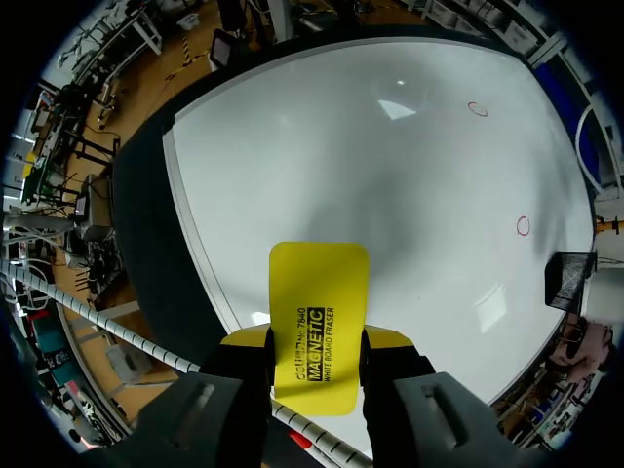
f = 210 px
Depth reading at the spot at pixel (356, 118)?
6.8 inches
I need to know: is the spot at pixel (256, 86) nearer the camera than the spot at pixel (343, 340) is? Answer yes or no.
no
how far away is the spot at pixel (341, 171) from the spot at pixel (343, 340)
5.3 inches
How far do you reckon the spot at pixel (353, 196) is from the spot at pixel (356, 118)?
3.2 inches
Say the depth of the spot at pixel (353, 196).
6.7 inches
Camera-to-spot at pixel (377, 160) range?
6.7 inches
